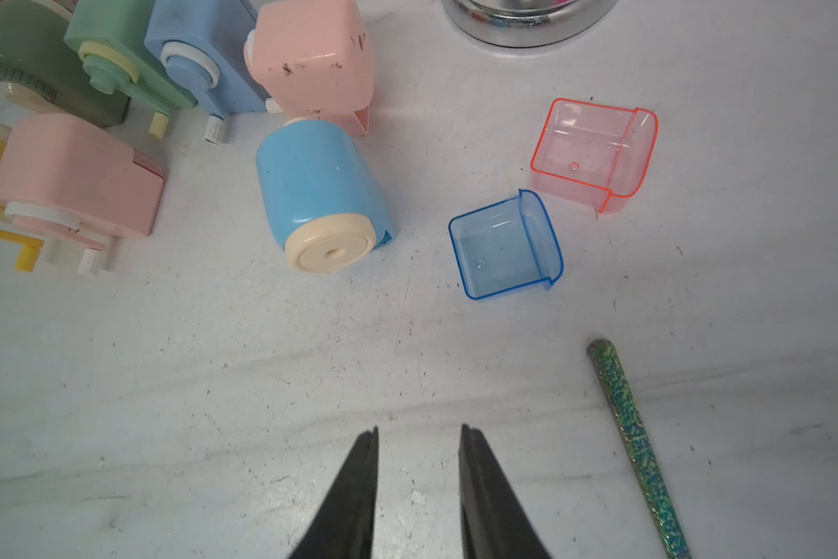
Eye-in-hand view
The pink pencil sharpener @ (77, 188) is positioned to the gripper's left.
The blue pencil sharpener @ (329, 222) is located 0.108 m from the end effector's fingertips.
Relative to the camera, the pink pencil sharpener @ (77, 188) sits at a depth of 0.229 m.
